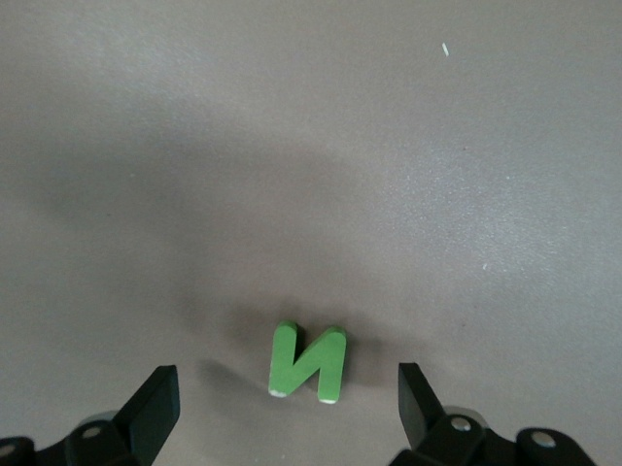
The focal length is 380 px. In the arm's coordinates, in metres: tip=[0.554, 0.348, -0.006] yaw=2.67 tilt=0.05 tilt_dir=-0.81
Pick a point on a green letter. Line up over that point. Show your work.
Green letter: at (325, 354)
Spot straight below the gripper: (288, 371)
Gap right in the image ≈ 0.016 m
Gap up in the image ≈ 0.013 m
Image right, in the arm's axes = (cos(yaw), sin(yaw)) = (cos(2.67), sin(2.67)) = (-0.891, 0.454)
Image up, in the arm's axes = (-sin(yaw), cos(yaw)) = (-0.454, -0.891)
Move = gap right × image right + gap up × image up = 0.016 × (-0.891, 0.454) + 0.013 × (-0.454, -0.891) = (-0.020, -0.004) m
Target = tip + move = (0.554, 0.348) + (-0.020, -0.004) = (0.534, 0.344) m
Length of the move = √((-0.020)² + (-0.004)²) = 0.02040 m
Lined up to begin with (within 0.02 m)? 0.02040 ≥ 0.02, so no
